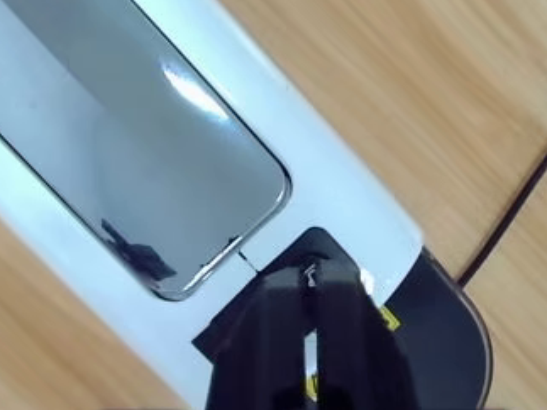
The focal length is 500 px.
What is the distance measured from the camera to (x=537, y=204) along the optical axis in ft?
1.169

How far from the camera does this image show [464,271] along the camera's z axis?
351 mm

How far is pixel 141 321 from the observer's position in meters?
0.139

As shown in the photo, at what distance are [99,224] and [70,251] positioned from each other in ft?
0.046

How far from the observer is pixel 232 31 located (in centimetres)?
16.3

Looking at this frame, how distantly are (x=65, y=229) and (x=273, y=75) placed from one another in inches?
2.94

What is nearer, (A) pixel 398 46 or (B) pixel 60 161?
(B) pixel 60 161

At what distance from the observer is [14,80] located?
0.457 ft

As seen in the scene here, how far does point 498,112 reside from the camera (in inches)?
14.31

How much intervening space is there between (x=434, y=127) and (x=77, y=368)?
11.80 inches

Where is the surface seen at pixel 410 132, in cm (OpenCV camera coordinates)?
(9.6, -5.0, 36.1)

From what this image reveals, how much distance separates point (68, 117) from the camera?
0.138 m

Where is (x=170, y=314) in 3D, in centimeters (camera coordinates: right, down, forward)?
(-2.8, 3.0, 13.5)

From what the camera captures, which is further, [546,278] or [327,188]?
[546,278]

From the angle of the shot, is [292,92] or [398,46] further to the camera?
[398,46]

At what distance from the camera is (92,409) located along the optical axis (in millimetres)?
339

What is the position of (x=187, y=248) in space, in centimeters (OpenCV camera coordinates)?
(-2.3, 1.2, 13.5)

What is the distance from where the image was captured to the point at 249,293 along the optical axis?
0.133 metres

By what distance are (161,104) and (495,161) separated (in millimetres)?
288

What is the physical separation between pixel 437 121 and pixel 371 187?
230 mm

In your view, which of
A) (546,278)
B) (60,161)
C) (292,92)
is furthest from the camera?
(546,278)

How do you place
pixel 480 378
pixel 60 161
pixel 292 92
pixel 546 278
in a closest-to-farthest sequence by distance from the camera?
pixel 60 161 → pixel 292 92 → pixel 480 378 → pixel 546 278
